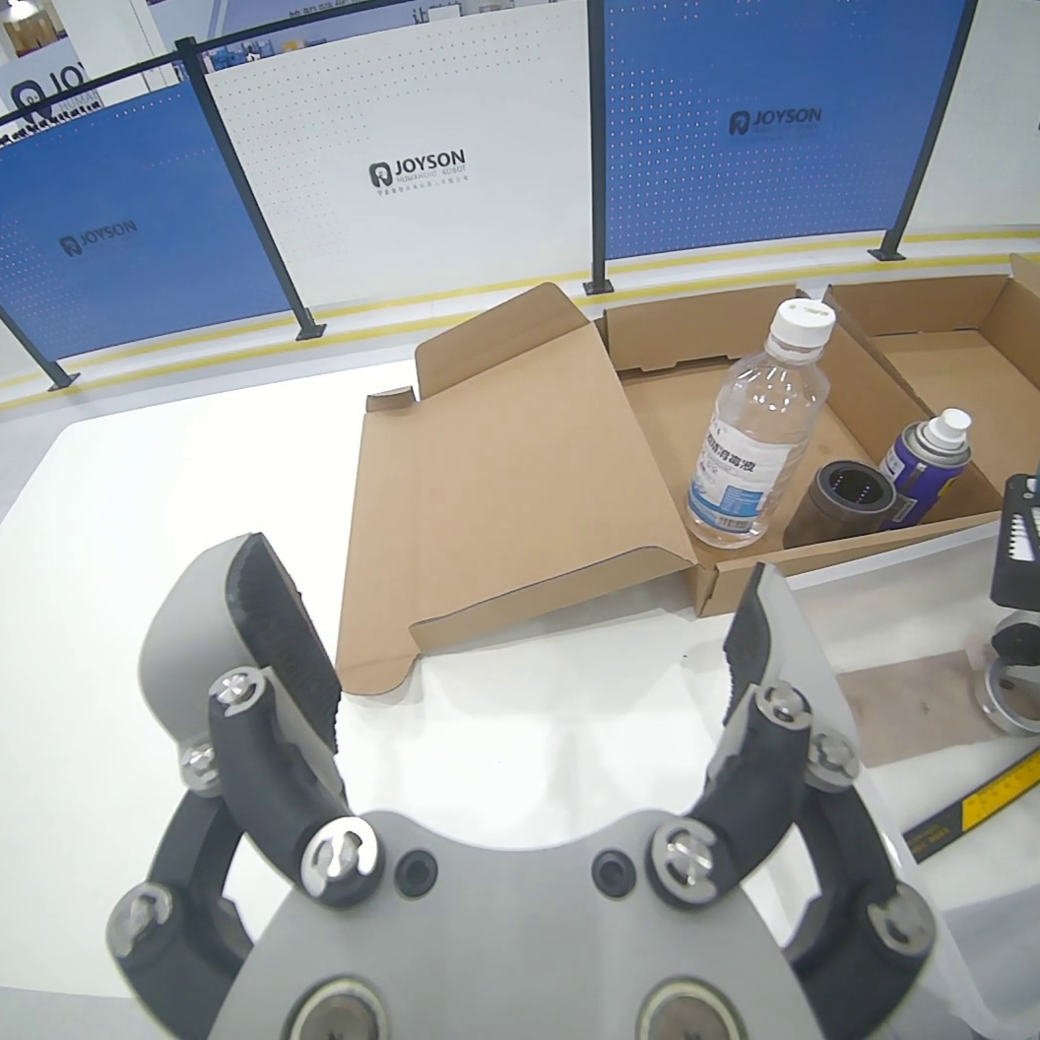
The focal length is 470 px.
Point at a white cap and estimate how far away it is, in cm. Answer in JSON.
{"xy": [802, 326], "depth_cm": 24.3}
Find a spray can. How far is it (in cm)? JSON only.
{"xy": [929, 456], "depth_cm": 29.0}
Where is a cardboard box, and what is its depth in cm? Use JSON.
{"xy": [535, 475], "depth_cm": 39.2}
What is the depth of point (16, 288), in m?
2.10
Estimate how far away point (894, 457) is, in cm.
30.8
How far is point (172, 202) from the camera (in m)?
1.91
